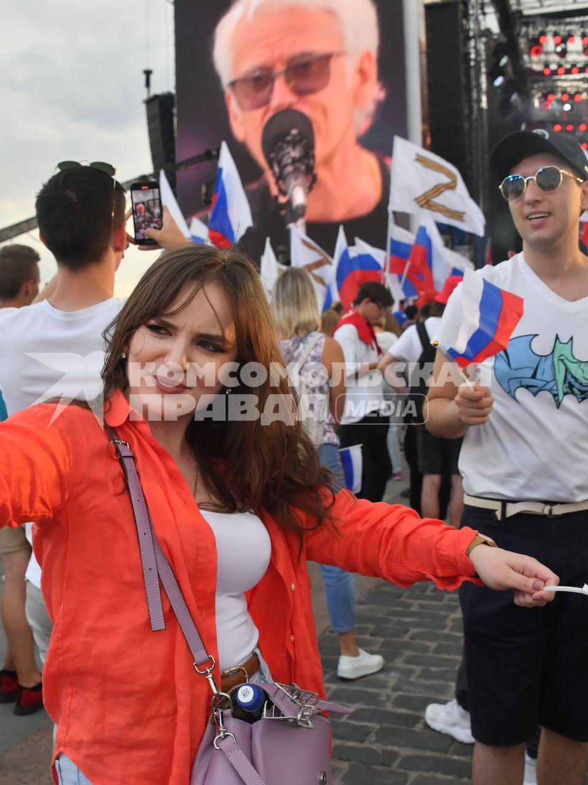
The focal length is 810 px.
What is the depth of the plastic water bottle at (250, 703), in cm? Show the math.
Opposite edges: (248, 683), (248, 723)
Actual size ≈ 8.2 cm
Size in the image = 723 − 683 = 40 px
Depth = focal length × actual size ÷ size in the image = 810 × 8.2 ÷ 40 = 166.0 cm
